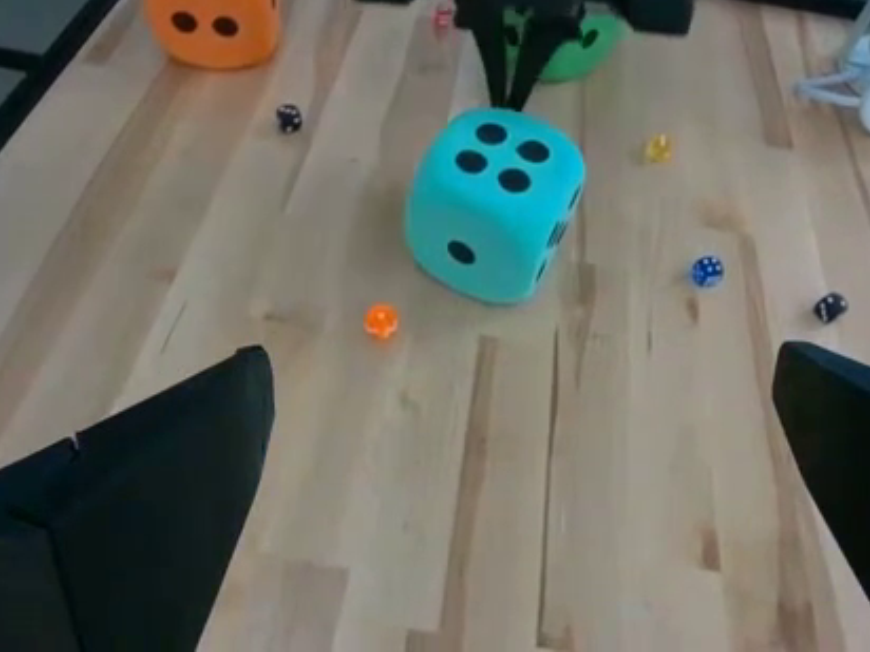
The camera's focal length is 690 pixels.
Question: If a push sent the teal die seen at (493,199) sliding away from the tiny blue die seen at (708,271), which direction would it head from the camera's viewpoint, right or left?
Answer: Left

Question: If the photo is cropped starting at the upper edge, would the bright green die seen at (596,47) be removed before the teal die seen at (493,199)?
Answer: Yes

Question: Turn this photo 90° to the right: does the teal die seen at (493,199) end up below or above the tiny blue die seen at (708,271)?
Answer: Above

